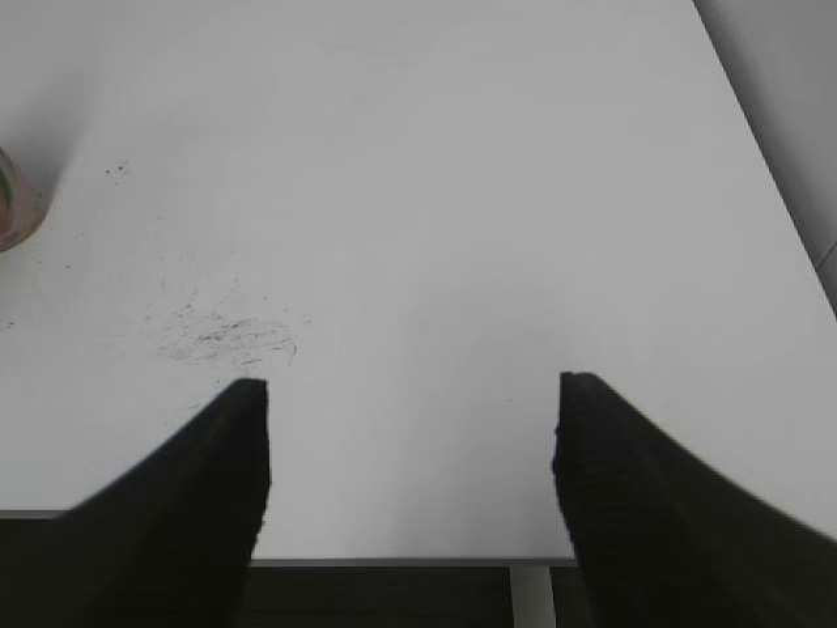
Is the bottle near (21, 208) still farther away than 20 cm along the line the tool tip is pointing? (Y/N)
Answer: Y
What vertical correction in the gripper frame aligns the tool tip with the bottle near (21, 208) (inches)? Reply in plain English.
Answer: The up/down offset of the bottle near (21, 208) from the tool axis, in the gripper's frame, is 2.2 in down.
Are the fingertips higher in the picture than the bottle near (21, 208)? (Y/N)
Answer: N.
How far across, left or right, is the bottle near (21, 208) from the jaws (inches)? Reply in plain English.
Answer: The lateral shift required before the jaws line up with the bottle near (21, 208) is 10.1 in left.
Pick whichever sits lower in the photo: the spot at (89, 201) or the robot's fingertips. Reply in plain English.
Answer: The robot's fingertips are lower in the photo.
